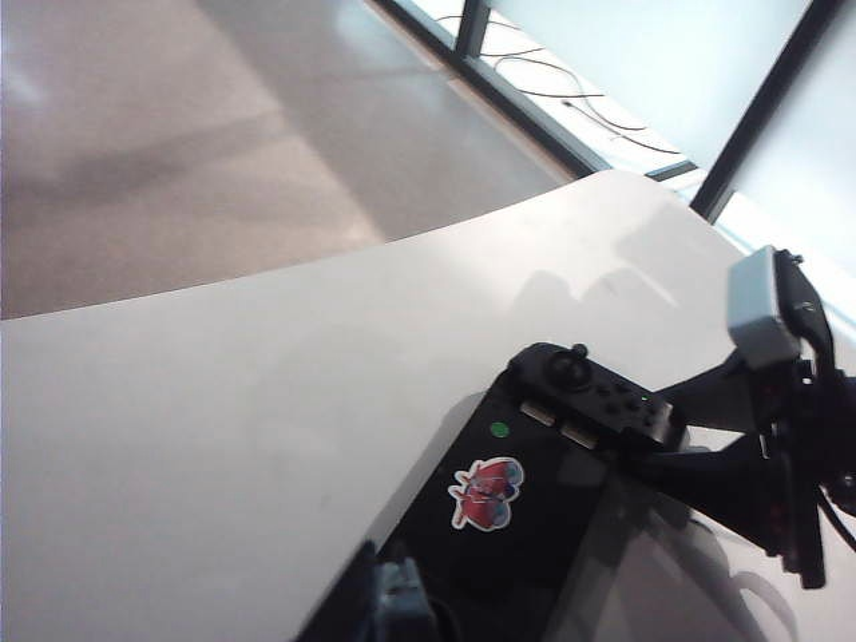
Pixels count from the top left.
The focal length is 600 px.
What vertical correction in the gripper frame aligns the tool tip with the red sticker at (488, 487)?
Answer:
143 mm down
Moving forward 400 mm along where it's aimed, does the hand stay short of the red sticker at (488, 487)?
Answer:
no
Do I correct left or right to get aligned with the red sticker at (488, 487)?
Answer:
right
